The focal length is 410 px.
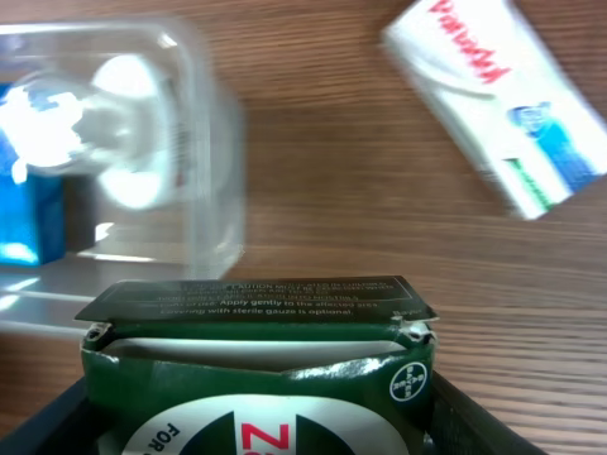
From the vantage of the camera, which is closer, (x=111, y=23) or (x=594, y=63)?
(x=594, y=63)

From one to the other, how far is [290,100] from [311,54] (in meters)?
0.028

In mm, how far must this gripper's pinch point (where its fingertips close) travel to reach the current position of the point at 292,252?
161

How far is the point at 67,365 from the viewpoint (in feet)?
0.947

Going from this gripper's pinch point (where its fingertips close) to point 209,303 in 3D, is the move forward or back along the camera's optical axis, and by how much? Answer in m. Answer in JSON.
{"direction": "back", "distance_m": 0.017}

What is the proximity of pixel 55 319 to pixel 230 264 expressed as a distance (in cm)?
14.2

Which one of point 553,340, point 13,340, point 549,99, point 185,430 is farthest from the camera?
point 13,340

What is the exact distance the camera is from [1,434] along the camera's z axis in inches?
12.10

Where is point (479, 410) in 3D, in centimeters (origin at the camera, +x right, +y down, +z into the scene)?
(2.9, 3.0, 7.0)

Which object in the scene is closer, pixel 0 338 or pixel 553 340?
pixel 553 340

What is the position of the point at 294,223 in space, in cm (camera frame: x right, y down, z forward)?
(-0.6, -0.3, 25.1)

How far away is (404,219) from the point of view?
0.797ft

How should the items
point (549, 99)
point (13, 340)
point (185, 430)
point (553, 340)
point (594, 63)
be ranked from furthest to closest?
point (13, 340) → point (553, 340) → point (594, 63) → point (549, 99) → point (185, 430)

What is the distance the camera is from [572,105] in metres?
0.197

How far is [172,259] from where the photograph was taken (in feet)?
0.870

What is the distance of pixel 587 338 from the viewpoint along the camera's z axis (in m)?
0.242

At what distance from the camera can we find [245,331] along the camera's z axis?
0.069 meters

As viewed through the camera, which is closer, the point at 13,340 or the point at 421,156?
the point at 421,156

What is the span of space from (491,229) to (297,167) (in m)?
0.115

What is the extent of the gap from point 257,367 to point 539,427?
0.258 meters

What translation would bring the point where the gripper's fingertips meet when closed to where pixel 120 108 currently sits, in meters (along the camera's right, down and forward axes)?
(-0.056, -0.076, 0.043)

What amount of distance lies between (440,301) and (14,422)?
0.331m

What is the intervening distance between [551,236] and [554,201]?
0.037m

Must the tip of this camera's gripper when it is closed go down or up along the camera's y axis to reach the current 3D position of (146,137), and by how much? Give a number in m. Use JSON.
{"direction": "up", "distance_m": 0.068}

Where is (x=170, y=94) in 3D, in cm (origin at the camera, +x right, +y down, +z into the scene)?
(-5.1, -5.1, 15.3)

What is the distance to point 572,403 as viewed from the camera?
0.815 feet

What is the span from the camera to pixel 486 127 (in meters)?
0.203
